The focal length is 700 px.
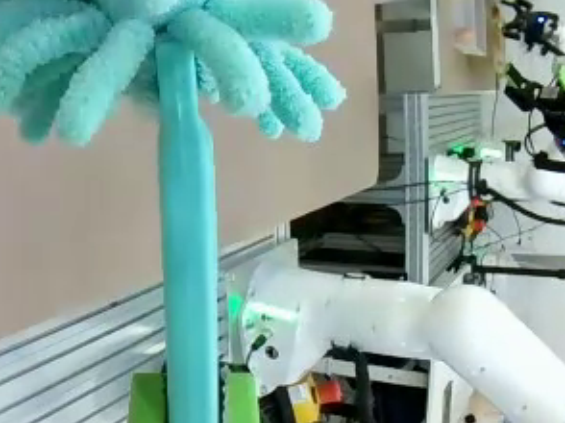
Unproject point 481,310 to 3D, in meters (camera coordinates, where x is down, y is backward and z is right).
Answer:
(0.127, -0.891, 0.265)

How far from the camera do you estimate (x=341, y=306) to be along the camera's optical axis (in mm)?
1017

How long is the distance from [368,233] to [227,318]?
5.638 feet

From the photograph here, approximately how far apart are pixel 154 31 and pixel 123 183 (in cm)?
47.0

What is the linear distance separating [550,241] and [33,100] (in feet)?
11.289

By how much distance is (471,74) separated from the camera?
7.615ft

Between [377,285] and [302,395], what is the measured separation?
0.257 meters

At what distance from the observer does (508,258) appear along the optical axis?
2889mm

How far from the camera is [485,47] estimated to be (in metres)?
2.266

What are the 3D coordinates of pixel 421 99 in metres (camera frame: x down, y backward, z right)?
(-0.334, -2.060, 0.425)

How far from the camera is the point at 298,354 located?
104.9 centimetres

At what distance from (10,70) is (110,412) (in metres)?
0.750

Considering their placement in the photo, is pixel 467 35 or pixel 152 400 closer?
pixel 152 400

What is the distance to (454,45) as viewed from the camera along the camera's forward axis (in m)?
2.120

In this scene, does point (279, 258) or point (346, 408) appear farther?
point (346, 408)

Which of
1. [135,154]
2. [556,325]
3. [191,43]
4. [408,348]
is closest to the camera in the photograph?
[191,43]

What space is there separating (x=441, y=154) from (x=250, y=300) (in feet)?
4.518

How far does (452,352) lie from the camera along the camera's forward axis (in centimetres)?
88.4

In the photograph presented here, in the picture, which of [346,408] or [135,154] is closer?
[135,154]

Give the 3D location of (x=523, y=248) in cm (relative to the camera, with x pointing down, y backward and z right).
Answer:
(17.1, -319.0, 115.4)

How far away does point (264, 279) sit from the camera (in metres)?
1.065

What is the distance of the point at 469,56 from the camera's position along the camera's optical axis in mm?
2285

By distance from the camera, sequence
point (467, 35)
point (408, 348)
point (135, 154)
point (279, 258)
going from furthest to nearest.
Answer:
point (467, 35), point (279, 258), point (408, 348), point (135, 154)
